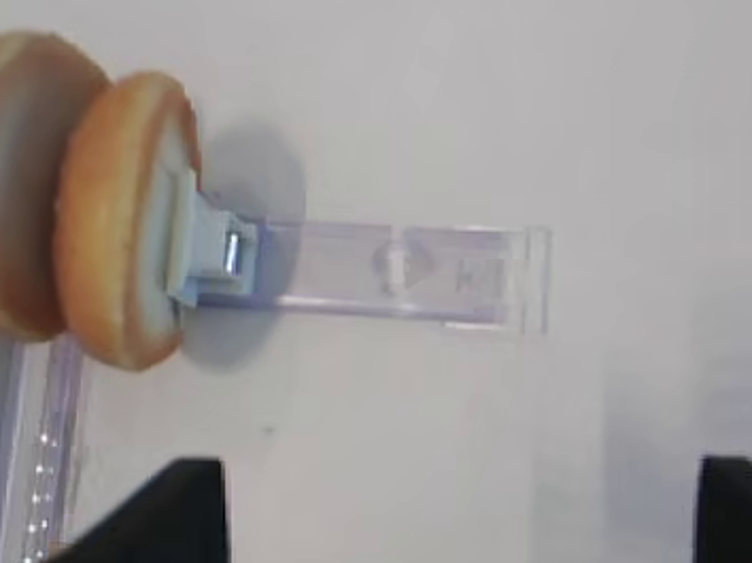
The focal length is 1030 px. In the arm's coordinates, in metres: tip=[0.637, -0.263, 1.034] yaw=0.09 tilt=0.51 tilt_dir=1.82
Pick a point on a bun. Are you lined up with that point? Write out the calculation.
Bun: at (5, 109)
Spot straight below the gripper: (517, 468)
Gap right in the image ≈ -0.140 m
Gap up in the image ≈ 0.102 m
Image right, in the arm's axes = (cos(yaw), sin(yaw)) = (cos(0.09), sin(0.09)) = (0.996, 0.090)
Image up, in the arm's axes = (-sin(yaw), cos(yaw)) = (-0.090, 0.996)
Move = gap right * image right + gap up * image up = -0.140 * (0.996, 0.090) + 0.102 * (-0.090, 0.996) = (-0.149, 0.089) m
Goal = tip + move = (0.637, -0.263) + (-0.149, 0.089) = (0.488, -0.174) m
Distance to move = sqrt((-0.149)^2 + 0.089^2) = 0.174 m
Lined up (within 0.02 m)? 0.174 >= 0.02, so no
